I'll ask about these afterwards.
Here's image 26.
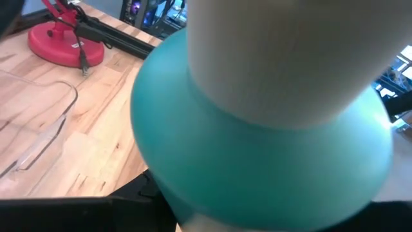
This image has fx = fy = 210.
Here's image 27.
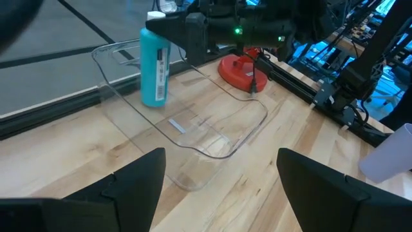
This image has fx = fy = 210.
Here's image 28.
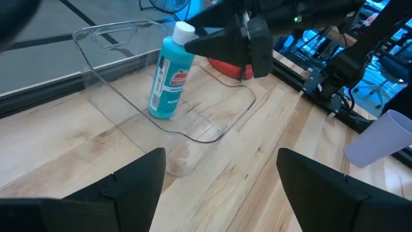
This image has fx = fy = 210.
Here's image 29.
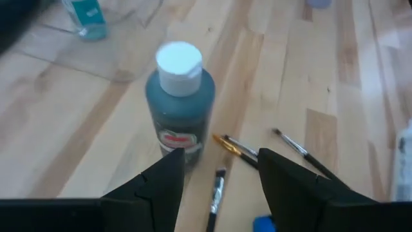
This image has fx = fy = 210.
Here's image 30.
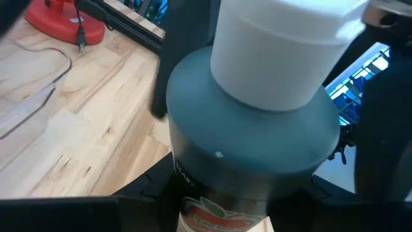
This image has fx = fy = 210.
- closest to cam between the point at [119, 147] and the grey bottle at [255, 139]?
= grey bottle at [255, 139]
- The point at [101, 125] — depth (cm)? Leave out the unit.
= 33.5
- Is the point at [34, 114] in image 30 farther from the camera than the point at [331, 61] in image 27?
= no
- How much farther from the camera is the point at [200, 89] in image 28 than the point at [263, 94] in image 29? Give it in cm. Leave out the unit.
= 15.8
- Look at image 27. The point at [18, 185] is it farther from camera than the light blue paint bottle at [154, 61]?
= no
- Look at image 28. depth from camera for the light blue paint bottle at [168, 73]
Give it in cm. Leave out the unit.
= 30.8
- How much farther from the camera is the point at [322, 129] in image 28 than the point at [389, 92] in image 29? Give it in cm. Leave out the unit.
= 20.1
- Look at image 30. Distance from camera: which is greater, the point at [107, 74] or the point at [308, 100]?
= point at [107, 74]
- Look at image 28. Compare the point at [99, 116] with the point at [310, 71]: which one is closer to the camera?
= point at [99, 116]
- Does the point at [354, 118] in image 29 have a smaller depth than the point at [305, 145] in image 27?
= yes
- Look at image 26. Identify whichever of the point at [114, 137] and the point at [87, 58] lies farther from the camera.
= point at [87, 58]
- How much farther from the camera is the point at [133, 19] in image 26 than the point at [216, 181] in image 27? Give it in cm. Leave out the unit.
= 183.2
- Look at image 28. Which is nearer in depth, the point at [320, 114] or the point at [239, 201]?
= point at [239, 201]
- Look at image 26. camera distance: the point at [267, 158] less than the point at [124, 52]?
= yes
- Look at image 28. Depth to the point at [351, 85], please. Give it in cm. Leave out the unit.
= 57.0
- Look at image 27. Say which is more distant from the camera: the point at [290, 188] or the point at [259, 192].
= point at [259, 192]
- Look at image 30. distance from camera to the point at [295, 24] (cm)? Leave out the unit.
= 3.7
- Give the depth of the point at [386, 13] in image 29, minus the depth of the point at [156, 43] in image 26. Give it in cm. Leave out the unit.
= -24.6
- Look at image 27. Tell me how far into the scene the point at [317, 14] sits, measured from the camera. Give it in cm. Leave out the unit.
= 26.8
